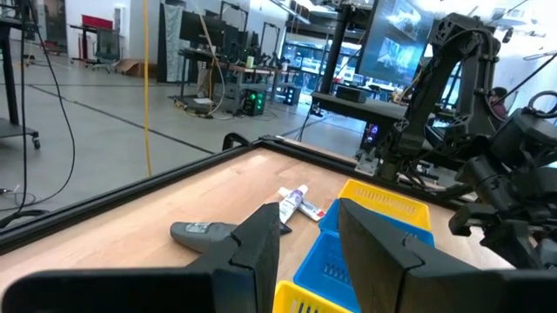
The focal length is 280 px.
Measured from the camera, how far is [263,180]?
2.068 feet

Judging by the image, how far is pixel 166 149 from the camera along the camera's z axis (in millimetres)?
3060

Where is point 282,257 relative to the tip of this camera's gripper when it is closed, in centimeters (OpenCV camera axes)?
(-0.8, 11.9, 28.4)

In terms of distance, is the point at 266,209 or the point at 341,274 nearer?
the point at 266,209

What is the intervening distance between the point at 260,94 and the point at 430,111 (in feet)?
15.636

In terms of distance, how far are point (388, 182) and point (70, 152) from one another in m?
2.801

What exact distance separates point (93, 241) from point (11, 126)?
3.090 metres

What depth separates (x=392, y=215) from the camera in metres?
0.555

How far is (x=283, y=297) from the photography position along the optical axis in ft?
0.859

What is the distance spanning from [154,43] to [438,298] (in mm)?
7032

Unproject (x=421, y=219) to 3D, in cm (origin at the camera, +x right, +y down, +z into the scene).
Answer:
(25.1, 10.8, 50.0)

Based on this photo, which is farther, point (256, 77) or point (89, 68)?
point (89, 68)

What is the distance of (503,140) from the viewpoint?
40.2cm

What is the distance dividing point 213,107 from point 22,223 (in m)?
4.980

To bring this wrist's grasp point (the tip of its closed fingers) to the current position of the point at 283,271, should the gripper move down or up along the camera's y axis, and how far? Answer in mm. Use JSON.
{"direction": "down", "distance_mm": 128}

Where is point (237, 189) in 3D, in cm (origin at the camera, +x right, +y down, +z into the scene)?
(-8.6, 6.1, 55.8)

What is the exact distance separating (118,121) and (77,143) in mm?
900

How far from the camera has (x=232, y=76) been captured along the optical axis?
204.65 inches

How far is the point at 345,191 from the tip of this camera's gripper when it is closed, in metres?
0.443

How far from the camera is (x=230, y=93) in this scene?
204.94 inches

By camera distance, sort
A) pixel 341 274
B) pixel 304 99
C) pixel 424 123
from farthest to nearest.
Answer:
pixel 304 99
pixel 424 123
pixel 341 274

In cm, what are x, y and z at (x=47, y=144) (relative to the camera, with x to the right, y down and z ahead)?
(-214.0, -13.3, 255.6)

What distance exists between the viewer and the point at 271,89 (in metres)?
5.607

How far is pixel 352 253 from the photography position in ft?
0.292

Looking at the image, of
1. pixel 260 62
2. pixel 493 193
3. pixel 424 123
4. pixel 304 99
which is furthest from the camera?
pixel 304 99

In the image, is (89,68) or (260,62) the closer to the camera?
(260,62)

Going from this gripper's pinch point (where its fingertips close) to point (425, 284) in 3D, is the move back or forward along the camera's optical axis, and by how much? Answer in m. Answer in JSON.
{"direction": "back", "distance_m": 0.057}
